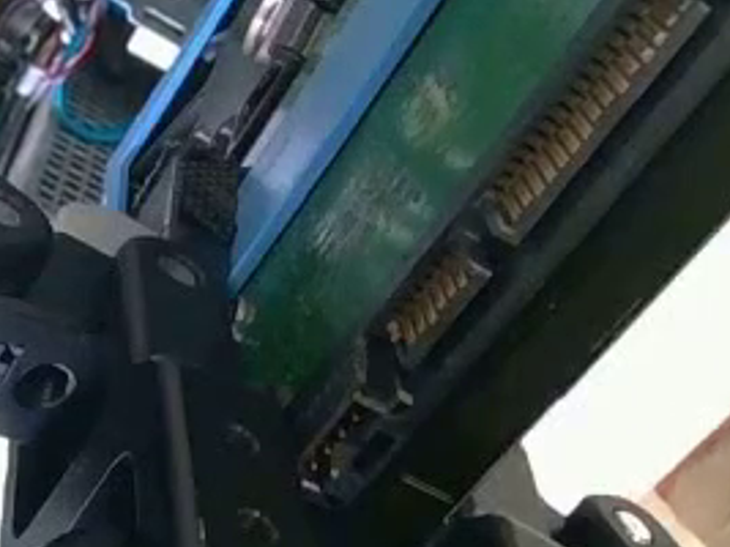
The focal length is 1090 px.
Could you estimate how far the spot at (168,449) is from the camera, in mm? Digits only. 83
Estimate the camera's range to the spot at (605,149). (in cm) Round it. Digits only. 10
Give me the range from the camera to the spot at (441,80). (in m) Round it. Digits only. 0.11
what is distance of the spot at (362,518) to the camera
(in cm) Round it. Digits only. 11
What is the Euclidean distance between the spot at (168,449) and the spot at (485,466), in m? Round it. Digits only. 0.04
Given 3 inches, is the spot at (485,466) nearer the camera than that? No.
